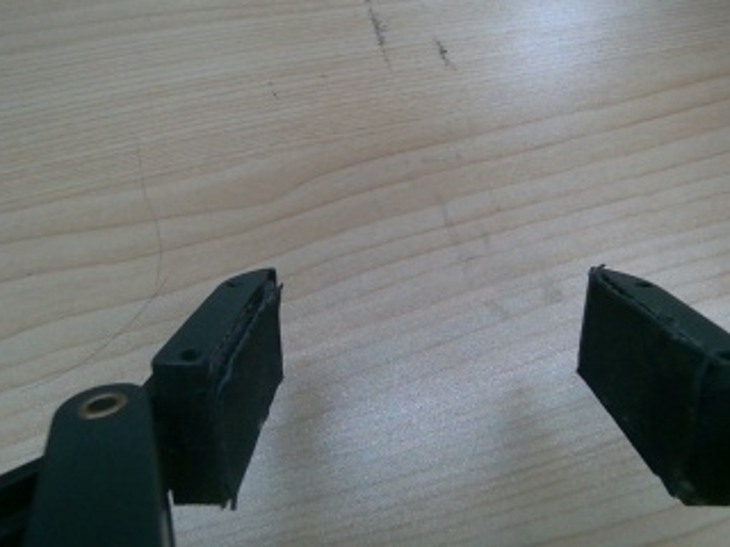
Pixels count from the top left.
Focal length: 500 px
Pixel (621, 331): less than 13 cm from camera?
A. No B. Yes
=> B.
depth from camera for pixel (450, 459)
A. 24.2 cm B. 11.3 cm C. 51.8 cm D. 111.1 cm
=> B.
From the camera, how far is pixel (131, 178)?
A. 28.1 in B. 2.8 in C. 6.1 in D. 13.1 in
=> C.
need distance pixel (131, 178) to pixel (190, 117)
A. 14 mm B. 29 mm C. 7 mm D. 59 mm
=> B.
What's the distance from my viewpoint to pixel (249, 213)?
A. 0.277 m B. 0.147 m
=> B.
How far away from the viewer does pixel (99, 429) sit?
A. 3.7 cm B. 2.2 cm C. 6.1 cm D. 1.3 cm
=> C.
